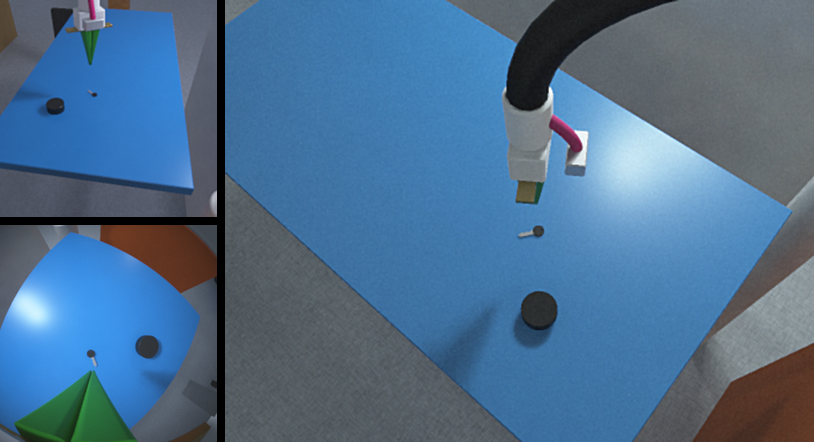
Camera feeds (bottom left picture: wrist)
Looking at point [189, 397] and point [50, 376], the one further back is point [189, 397].
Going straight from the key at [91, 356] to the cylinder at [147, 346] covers 5 inches.
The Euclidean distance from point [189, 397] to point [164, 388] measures 63 inches.
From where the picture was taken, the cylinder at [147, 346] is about 9 inches away.
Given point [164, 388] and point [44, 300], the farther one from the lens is point [164, 388].
